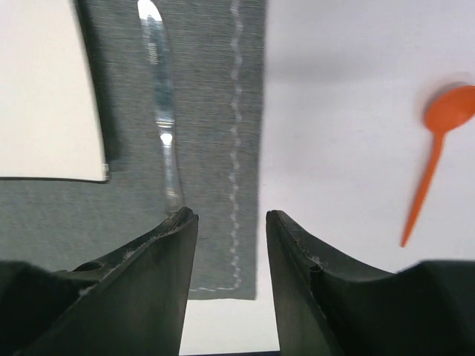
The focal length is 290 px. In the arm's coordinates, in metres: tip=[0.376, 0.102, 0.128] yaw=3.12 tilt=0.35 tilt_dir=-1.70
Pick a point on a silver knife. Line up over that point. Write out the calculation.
Silver knife: at (165, 126)
Where the gripper would land: (228, 132)
Gap right in the image ≈ -0.052 m
Gap up in the image ≈ 0.006 m
Image right, in the arm's axes = (cos(yaw), sin(yaw)) = (cos(3.12), sin(3.12)) = (-1.000, 0.022)
Image up, in the arm's axes = (-sin(yaw), cos(yaw)) = (-0.022, -1.000)
Move = gap right × image right + gap up × image up = -0.052 × (-1.000, 0.022) + 0.006 × (-0.022, -1.000) = (0.052, -0.007) m
Goal = tip + move = (0.376, 0.102) + (0.052, -0.007) = (0.428, 0.095) m
Length of the move = √(0.052² + (-0.007)²) = 0.052 m
Already lined up (within 0.02 m)? 0.052 ≥ 0.02, so no
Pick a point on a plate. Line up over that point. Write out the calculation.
Plate: at (44, 96)
Where the gripper would land: (228, 132)
Gap right in the image ≈ -0.139 m
Gap up in the image ≈ 0.033 m
Image right, in the arm's axes = (cos(yaw), sin(yaw)) = (cos(3.12), sin(3.12)) = (-1.000, 0.022)
Image up, in the arm's axes = (-sin(yaw), cos(yaw)) = (-0.022, -1.000)
Move = gap right × image right + gap up × image up = -0.139 × (-1.000, 0.022) + 0.033 × (-0.022, -1.000) = (0.138, -0.036) m
Goal = tip + move = (0.376, 0.102) + (0.138, -0.036) = (0.514, 0.066) m
Length of the move = √(0.138² + (-0.036)²) = 0.143 m
Already lined up (within 0.02 m)? 0.143 ≥ 0.02, so no
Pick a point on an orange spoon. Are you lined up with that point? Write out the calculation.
Orange spoon: at (434, 148)
Where the gripper would land: (228, 132)
Gap right in the image ≈ 0.183 m
Gap up in the image ≈ -0.015 m
Image right, in the arm's axes = (cos(yaw), sin(yaw)) = (cos(3.12), sin(3.12)) = (-1.000, 0.022)
Image up, in the arm's axes = (-sin(yaw), cos(yaw)) = (-0.022, -1.000)
Move = gap right × image right + gap up × image up = 0.183 × (-1.000, 0.022) + (-0.015) × (-0.022, -1.000) = (-0.183, 0.019) m
Goal = tip + move = (0.376, 0.102) + (-0.183, 0.019) = (0.193, 0.121) m
Length of the move = √((-0.183)² + 0.019²) = 0.184 m
Lined up (within 0.02 m)? 0.184 ≥ 0.02, so no
